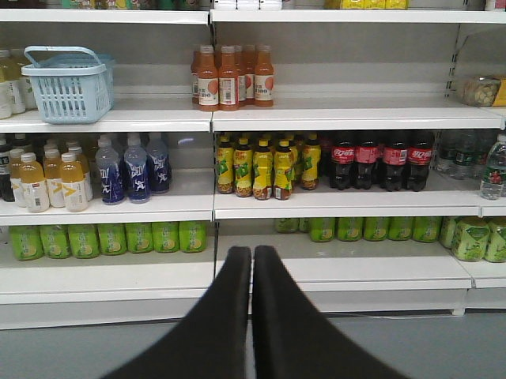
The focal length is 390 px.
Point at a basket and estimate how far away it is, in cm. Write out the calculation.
Pixel: (69, 88)
Edges: (31, 85), (112, 85)
Size in the image = 112 - 31 = 81 px
True size ~ 23.2 cm
Depth = focal length * true size / size in the image = 390 * 23.2 / 81 = 111.7 cm
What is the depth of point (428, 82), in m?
1.496
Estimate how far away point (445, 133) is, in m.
1.532
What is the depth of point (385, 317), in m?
1.410
